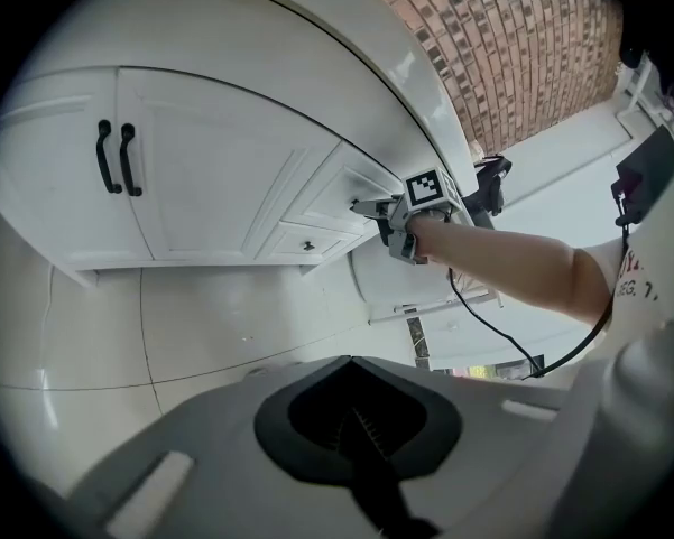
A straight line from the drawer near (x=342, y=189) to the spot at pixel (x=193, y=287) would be 58cm long.
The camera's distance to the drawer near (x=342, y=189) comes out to 34cm.
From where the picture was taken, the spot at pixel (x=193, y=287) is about 49cm away.
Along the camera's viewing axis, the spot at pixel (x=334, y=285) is 95cm out.
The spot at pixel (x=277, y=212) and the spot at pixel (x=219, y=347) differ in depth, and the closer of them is the spot at pixel (x=277, y=212).
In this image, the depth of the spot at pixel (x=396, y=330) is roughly 124cm.
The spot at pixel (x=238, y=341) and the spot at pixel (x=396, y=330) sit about 110cm from each other.
